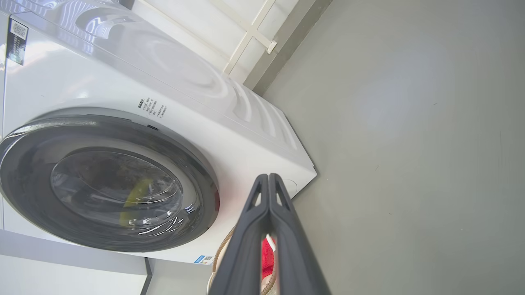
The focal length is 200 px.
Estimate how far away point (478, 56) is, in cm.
36.2
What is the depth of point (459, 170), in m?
0.328
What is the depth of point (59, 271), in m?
1.204
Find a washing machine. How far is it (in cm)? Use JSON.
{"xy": [142, 140], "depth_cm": 35.8}
